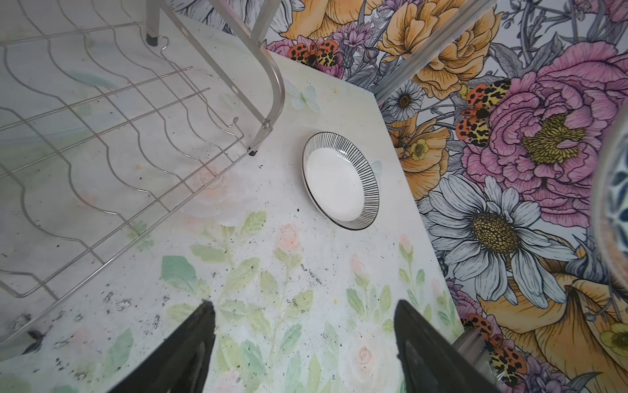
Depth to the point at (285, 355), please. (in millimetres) approximately 295 mm
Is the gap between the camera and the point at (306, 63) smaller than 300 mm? no
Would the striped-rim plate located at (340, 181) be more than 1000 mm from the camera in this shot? no
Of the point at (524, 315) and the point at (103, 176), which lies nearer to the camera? the point at (103, 176)
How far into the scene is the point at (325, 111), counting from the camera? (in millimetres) approximately 569 mm
